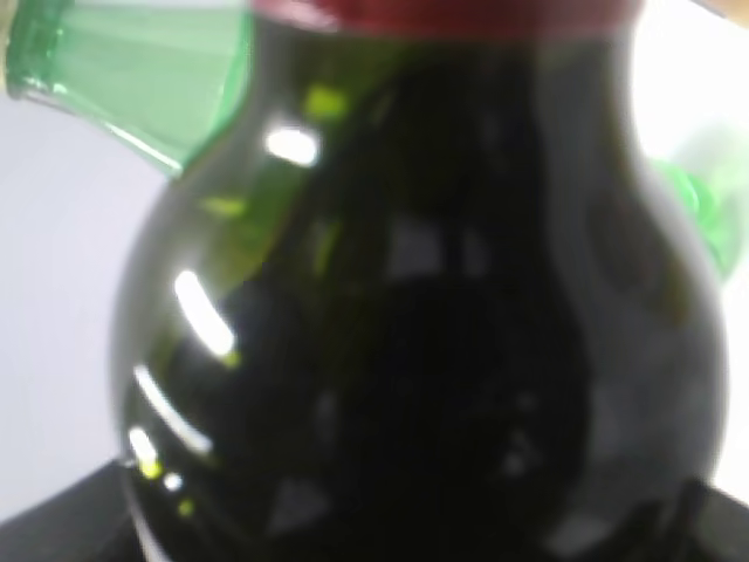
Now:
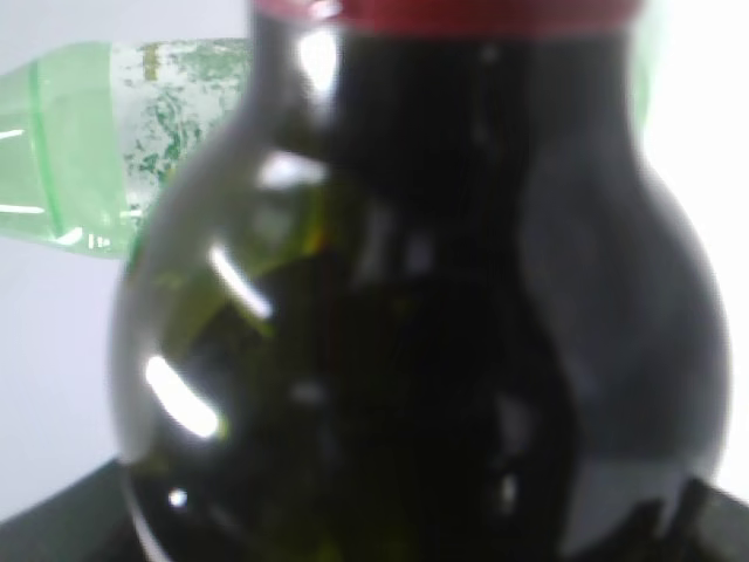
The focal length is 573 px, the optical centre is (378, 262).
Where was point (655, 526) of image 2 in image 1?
on the gripper
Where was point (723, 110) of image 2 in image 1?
out of view
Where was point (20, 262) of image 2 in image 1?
[37, 151]
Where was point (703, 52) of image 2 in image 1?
out of view
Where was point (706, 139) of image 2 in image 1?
out of view
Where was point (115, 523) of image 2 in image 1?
on the gripper
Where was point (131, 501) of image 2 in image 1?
on the gripper
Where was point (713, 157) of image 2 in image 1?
out of view
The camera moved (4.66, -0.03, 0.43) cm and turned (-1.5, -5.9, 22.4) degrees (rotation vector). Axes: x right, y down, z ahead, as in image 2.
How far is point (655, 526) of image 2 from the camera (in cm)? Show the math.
Same point in image 1: it moves with the camera, so can't triangulate
Depth by eye ≈ 7.0 cm
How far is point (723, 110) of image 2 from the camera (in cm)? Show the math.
Same point in image 1: out of view, so can't triangulate
Depth by eye ≈ 15.0 cm
